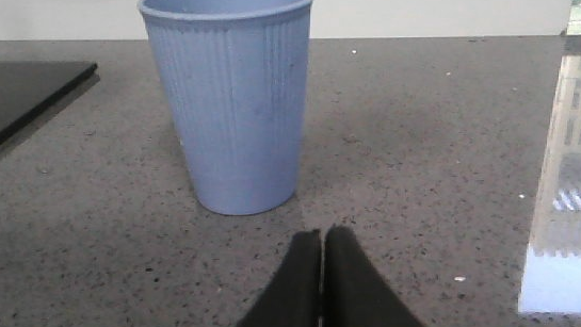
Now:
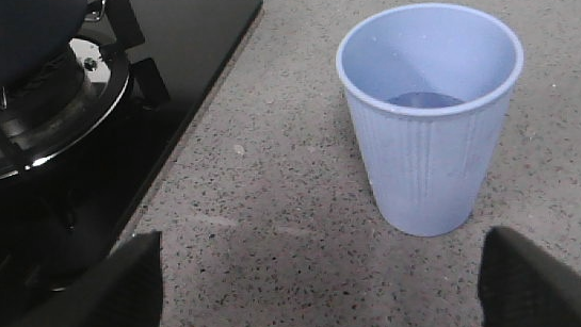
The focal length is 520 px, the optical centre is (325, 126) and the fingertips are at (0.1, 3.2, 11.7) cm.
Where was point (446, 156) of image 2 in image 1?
[248, 82]
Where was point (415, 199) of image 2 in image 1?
[226, 153]
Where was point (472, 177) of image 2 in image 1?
[283, 123]
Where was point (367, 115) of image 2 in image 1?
[165, 40]
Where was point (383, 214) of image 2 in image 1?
[201, 200]
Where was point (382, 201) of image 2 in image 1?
[196, 174]
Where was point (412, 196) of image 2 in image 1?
[222, 148]
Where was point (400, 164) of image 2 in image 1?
[204, 99]
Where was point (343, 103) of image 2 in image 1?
[171, 129]
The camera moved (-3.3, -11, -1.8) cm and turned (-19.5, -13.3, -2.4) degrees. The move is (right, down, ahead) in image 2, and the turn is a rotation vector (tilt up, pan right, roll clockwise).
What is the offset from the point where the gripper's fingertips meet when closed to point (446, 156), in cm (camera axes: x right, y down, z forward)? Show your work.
Match in image 1: (248, 82)
Lens distortion: small
With the camera's turn undone = (248, 82) rotated by (19.5, 13.3, 2.4) degrees = (375, -110)
Parallax in y = -110 - 156 = -266 px
Pixels from centre = -110 - 126 = -236 px
Depth = (focal length * move down - pixels from centre * move ahead) / parallax = (520 * (-11) - (-236) * (-1.8)) / (-266) = (-5720 - 424.8) / (-266) = -6144.8 / (-266) = 23.1 cm
Right of the camera = (x - centre x) * depth / focal length = (446 - 325) * 23.1 / 520 = 5.4 cm
Down from the camera = (y - centre y) * depth / focal length = (156 - 126) * 23.1 / 520 = 1.3 cm
Offset = (right, down, depth) - fingertips = (5.4, 1.3, 23.1) - (0.1, 3.2, 11.7) = (5.3, -1.9, 11.4) cm
Would closing now pinch that exact spot? no
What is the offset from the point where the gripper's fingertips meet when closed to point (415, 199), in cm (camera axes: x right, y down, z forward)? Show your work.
Match in image 1: (226, 153)
Lens distortion: small
With the camera's turn undone = (226, 153) rotated by (19.5, 13.3, 2.4) degrees = (350, -30)
Parallax in y = -30 - 199 = -229 px
Pixels from centre = -30 - 126 = -156 px
Depth = (focal length * move down - pixels from centre * move ahead) / parallax = (520 * (-11) - (-156) * (-1.8)) / (-229) = (-5720 - 280.8) / (-229) = -6000.8 / (-229) = 26.2 cm
Right of the camera = (x - centre x) * depth / focal length = (415 - 325) * 26.2 / 520 = 4.5 cm
Down from the camera = (y - centre y) * depth / focal length = (199 - 126) * 26.2 / 520 = 3.7 cm
Offset = (right, down, depth) - fingertips = (4.5, 3.7, 26.2) - (0.1, 3.2, 11.7) = (4.4, 0.5, 14.5) cm
Would closing now pinch that exact spot? no
